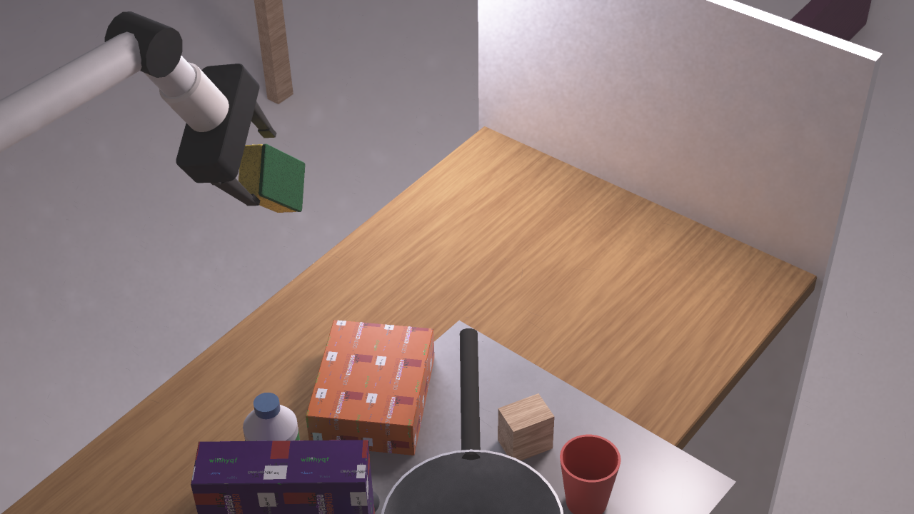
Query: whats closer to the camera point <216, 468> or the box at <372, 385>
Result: point <216, 468>
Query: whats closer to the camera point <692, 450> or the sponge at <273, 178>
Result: sponge at <273, 178>
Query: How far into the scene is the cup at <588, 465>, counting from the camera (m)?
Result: 1.58
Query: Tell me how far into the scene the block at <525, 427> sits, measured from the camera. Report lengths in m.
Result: 1.60
